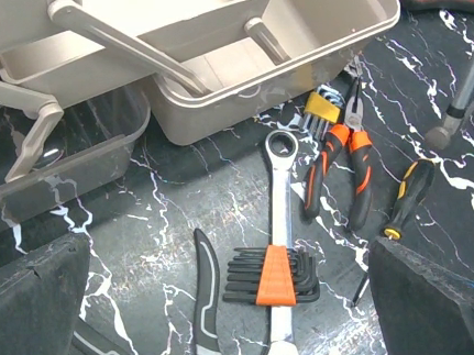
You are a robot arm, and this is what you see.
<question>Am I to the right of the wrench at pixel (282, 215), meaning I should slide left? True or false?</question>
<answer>False</answer>
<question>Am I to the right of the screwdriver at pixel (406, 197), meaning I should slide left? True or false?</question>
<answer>False</answer>
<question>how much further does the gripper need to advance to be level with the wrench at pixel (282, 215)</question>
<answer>Approx. 17 centimetres.</answer>
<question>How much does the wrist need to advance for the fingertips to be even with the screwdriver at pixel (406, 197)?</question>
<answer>About 19 centimetres.</answer>
